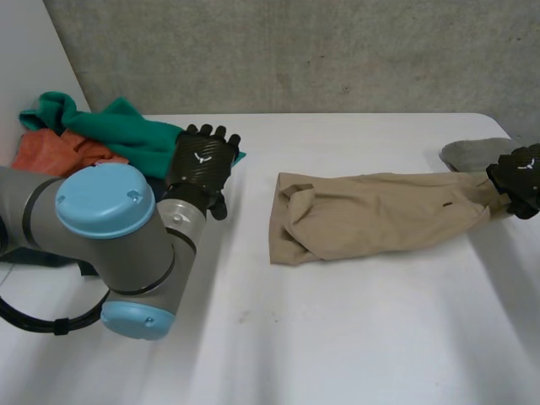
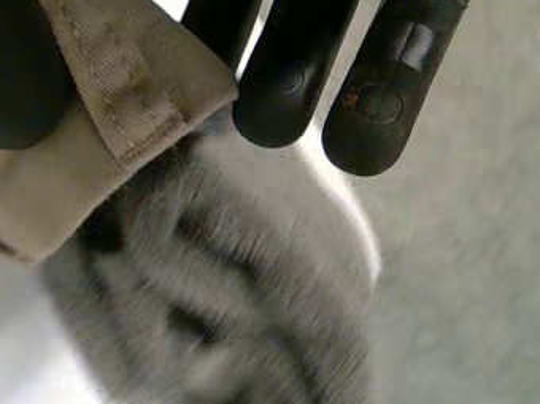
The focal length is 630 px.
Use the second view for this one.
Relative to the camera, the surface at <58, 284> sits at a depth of 24 centimeters.
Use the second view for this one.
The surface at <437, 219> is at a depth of 64 centimeters.
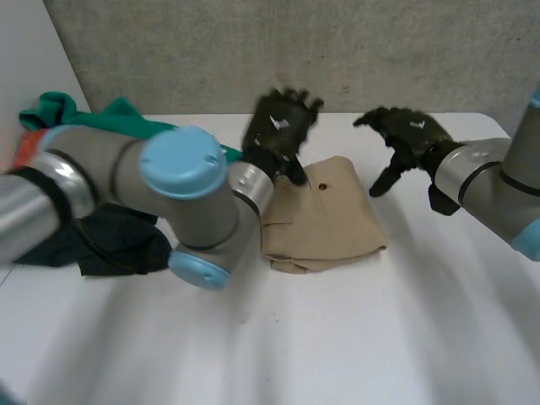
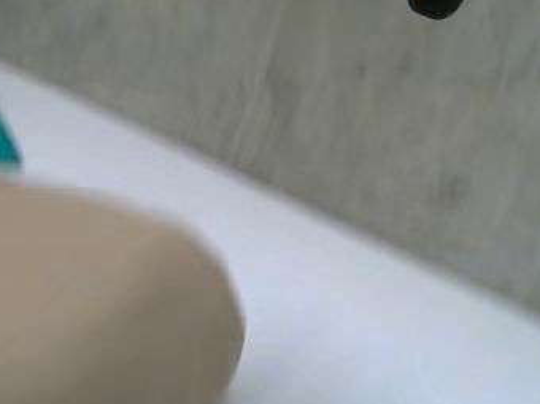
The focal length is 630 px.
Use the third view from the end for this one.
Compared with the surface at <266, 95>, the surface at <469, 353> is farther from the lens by 55 centimeters.
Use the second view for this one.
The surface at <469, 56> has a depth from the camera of 58 centimeters.
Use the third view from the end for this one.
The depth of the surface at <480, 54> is 58 centimeters.
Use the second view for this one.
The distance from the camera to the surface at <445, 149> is 62 centimeters.
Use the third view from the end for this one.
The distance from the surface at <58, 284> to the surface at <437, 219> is 47 centimeters.
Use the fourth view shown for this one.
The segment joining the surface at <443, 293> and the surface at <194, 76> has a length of 33 centimeters.
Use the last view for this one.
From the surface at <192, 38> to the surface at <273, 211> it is 21 centimeters.
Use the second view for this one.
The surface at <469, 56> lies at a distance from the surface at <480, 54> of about 1 centimeter.
